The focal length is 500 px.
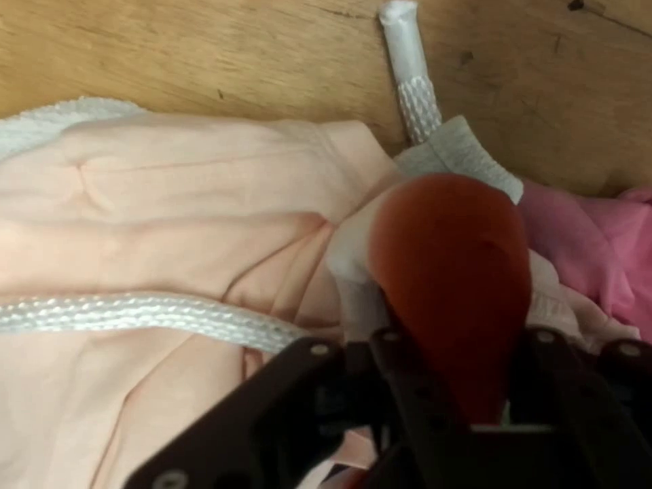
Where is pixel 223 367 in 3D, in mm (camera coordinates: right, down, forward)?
(-39, 47, 192)

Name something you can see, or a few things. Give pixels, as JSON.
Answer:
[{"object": "white cord", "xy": [136, 313]}]

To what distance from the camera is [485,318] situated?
12.8cm

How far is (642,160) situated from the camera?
8.29 inches

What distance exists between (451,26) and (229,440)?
0.576 ft

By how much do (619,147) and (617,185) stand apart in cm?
1.7

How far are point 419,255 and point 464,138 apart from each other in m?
0.071

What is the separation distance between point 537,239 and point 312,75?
0.112 metres

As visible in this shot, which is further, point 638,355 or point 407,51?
point 407,51

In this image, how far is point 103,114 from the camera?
0.657 feet

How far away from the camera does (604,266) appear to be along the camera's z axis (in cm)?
19.1

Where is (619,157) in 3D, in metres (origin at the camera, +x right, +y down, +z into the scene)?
(0.127, -0.038, 0.210)

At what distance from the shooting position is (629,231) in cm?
19.4

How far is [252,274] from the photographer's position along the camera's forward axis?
0.193 m

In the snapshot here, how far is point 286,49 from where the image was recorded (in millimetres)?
200

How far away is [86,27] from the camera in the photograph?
0.198 meters

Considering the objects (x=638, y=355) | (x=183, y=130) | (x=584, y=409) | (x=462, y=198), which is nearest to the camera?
(x=584, y=409)

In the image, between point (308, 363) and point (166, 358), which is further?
point (166, 358)
